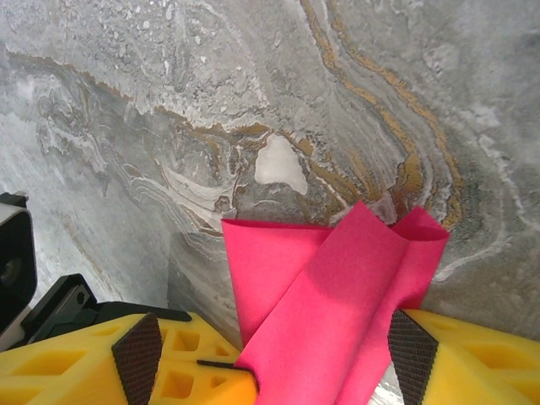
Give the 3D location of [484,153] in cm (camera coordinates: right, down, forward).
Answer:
(4.6, -1.1, 7.1)

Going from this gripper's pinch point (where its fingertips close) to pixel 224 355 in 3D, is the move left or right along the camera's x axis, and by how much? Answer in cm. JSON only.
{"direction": "left", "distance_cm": 2.0}

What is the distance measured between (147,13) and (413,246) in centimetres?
12.9

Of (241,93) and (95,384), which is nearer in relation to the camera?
(95,384)

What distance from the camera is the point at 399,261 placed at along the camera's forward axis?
82mm

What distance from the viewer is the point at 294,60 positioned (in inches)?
3.69

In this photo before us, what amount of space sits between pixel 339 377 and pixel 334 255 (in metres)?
0.039

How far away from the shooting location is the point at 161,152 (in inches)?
5.79

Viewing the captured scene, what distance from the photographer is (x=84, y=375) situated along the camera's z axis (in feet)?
0.201

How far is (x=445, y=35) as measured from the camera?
0.229 ft

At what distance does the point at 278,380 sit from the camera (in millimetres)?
114

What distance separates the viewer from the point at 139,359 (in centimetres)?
8.2

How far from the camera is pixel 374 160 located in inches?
3.42

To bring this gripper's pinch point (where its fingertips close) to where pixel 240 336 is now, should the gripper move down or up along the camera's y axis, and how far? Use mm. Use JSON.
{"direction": "down", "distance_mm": 24}

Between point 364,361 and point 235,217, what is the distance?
0.217ft

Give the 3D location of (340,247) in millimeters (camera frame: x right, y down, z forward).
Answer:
(19, 12, 90)

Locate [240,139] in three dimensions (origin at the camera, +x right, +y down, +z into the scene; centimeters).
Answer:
(-1.1, -2.2, 11.5)

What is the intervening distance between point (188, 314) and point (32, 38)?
0.643 feet

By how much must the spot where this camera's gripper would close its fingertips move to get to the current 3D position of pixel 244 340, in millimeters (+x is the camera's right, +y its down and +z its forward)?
(-12, 22, 45)

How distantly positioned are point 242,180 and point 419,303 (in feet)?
0.227

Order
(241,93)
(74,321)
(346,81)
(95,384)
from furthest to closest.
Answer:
(74,321) → (241,93) → (346,81) → (95,384)

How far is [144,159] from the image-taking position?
0.516 feet

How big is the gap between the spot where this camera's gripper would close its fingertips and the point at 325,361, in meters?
0.019

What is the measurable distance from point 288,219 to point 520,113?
0.221 ft

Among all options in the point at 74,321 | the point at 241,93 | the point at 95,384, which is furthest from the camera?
the point at 74,321

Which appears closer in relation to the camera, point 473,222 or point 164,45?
point 473,222

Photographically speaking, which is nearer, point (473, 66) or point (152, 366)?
point (473, 66)
